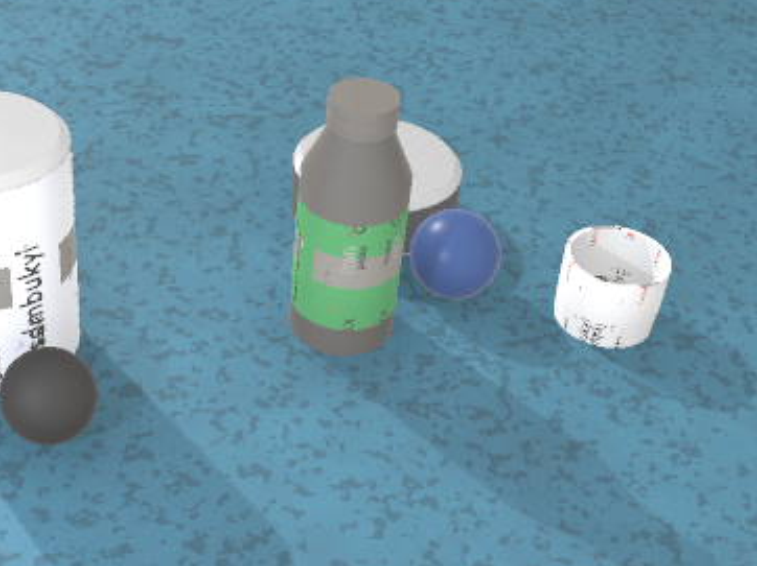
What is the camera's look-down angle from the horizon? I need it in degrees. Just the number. 37
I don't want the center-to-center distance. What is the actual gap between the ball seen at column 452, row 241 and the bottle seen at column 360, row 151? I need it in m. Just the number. 0.015
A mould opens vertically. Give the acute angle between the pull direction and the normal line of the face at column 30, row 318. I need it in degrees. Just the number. 90
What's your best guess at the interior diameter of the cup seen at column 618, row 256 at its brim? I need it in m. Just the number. 0.044
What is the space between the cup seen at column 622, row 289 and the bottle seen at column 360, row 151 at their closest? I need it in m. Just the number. 0.078
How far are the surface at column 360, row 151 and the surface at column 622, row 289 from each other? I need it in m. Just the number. 0.141
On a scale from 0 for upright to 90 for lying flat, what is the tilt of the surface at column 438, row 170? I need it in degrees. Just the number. 90
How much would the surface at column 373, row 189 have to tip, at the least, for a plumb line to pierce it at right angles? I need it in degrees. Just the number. 65
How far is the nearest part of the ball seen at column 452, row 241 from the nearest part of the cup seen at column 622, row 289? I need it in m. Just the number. 0.028
